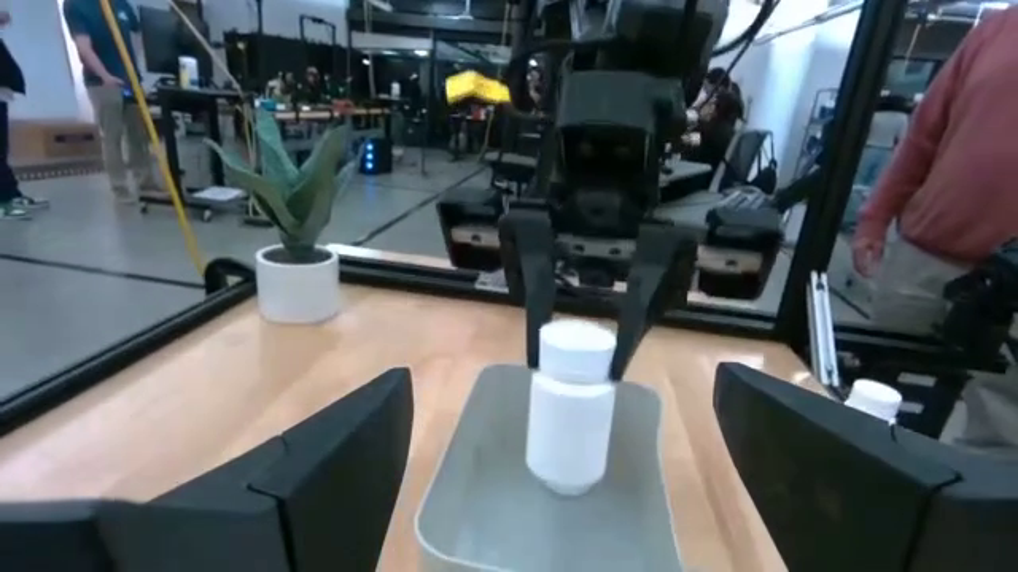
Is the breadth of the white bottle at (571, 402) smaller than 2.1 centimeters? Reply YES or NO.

NO

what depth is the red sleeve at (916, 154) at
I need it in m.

approx. 1.320 meters

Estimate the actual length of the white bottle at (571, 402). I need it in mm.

approx. 81 millimeters

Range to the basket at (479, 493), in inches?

approx. 15.0 inches

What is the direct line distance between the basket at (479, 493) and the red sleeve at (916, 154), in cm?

approx. 151.1 centimeters

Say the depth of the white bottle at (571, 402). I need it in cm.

approx. 22.8 centimeters

